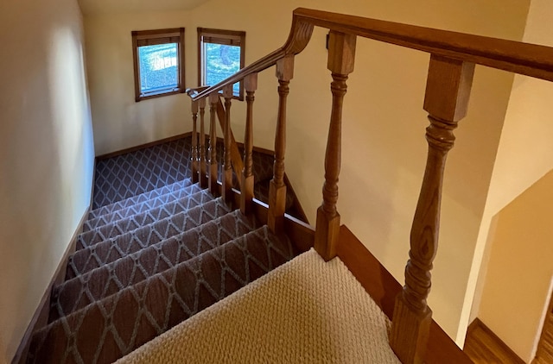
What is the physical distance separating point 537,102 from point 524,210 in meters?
1.86

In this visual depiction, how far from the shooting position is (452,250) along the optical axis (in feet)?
9.80

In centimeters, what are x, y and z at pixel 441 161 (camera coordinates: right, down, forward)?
(39, -5, 109)

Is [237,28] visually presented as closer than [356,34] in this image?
No

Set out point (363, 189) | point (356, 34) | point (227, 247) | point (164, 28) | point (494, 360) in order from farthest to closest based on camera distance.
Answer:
point (164, 28) > point (494, 360) > point (363, 189) > point (227, 247) > point (356, 34)

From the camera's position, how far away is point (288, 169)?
4.84 meters

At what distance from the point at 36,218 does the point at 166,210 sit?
116 cm

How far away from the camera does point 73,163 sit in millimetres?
3502

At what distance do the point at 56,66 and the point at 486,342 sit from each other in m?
4.59

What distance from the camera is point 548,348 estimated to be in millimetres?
4469

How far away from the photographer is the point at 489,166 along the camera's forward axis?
2619 mm

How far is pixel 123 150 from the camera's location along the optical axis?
5723mm

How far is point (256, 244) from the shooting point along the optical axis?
6.88 feet

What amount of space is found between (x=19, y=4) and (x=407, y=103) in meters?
2.34

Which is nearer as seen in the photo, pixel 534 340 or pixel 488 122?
pixel 488 122

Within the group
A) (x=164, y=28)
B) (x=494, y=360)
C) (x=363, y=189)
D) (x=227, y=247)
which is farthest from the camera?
(x=164, y=28)

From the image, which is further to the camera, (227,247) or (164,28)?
(164,28)

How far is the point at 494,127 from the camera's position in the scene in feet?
8.30

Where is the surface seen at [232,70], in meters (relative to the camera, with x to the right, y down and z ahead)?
(-0.54, -1.36, 5.59)

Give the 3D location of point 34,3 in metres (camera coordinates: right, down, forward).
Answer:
(-1.29, -0.95, 2.45)

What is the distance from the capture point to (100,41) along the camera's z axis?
5.11 metres

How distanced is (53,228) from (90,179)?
2.13 m

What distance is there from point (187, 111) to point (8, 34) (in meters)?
4.20
